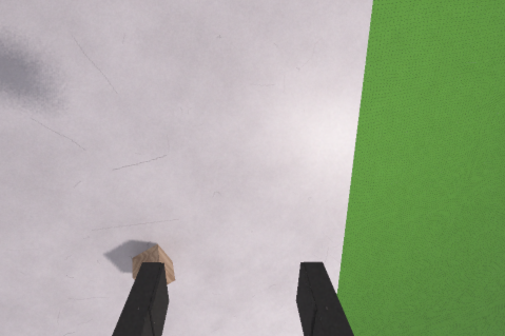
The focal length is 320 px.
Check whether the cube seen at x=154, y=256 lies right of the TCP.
no
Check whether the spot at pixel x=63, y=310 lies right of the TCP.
no
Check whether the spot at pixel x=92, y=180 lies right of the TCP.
no
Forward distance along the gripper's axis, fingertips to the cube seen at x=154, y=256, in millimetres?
I'd say 89mm.
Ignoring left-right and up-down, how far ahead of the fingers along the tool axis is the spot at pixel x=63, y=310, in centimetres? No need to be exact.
The spot at pixel x=63, y=310: 8cm.
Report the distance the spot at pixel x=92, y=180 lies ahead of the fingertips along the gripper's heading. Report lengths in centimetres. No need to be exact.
Close to 9cm.
